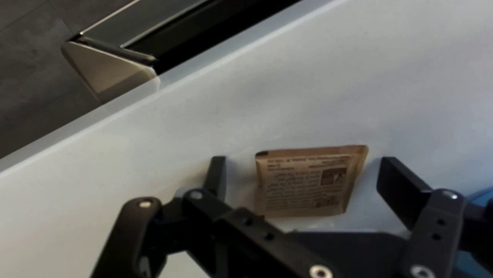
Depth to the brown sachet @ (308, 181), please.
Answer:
That's 153mm.
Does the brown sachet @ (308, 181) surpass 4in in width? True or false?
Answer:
False
